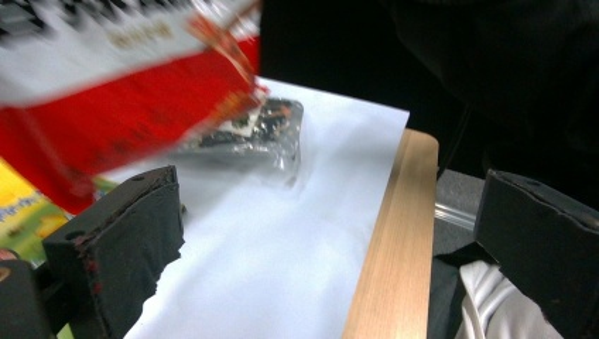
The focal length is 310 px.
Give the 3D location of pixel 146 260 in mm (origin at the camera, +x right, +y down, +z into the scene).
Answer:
(-36, 22, 72)

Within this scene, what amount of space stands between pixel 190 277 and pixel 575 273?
0.702 feet

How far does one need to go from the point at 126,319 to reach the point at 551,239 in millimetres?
95

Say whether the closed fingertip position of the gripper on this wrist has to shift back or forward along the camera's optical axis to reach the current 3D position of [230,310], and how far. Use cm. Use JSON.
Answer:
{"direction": "forward", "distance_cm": 9.0}

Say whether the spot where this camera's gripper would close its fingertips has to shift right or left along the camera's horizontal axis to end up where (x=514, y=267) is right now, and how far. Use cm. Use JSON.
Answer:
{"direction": "right", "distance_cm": 4.6}

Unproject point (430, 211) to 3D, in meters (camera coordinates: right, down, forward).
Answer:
(0.143, 0.045, 0.336)

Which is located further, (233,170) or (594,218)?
(233,170)

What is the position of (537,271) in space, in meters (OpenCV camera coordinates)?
(0.056, 0.024, 0.072)

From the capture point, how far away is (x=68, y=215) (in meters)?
0.223

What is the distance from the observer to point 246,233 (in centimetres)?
25.8

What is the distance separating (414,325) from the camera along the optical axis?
0.749 feet

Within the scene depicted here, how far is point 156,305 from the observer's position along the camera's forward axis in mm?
199

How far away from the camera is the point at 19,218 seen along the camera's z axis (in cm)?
21.8

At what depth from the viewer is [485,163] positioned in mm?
368

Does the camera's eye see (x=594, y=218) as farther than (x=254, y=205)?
No

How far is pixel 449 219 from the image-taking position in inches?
46.57

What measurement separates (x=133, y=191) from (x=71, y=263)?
22mm

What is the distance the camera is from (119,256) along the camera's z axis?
0.063 metres

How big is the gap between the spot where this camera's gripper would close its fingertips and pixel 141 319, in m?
0.160

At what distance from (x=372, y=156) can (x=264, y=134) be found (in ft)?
0.451

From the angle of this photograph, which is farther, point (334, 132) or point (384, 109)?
point (384, 109)

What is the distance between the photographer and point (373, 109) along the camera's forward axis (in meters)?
0.488

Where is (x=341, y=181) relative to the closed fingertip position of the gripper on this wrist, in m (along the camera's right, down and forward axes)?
(0.035, 0.005, 0.218)

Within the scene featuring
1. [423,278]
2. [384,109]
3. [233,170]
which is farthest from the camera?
[384,109]

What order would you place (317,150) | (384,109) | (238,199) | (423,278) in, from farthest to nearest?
(384,109), (317,150), (238,199), (423,278)

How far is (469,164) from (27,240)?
1365 mm

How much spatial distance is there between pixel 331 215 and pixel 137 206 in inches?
9.10
